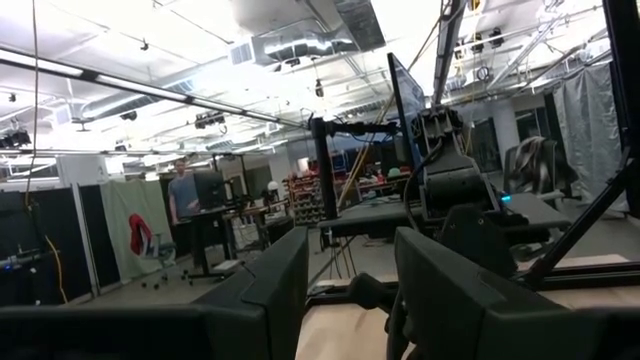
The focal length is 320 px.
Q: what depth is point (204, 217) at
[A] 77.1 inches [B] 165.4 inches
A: B
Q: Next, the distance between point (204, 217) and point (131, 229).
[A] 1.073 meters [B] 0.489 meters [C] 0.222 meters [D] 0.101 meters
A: A
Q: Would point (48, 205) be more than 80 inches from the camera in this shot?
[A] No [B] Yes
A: B
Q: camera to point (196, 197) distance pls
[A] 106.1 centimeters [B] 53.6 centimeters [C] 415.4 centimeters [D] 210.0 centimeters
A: C
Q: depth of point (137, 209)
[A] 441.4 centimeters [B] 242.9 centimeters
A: A
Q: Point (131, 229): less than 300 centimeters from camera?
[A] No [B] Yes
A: A
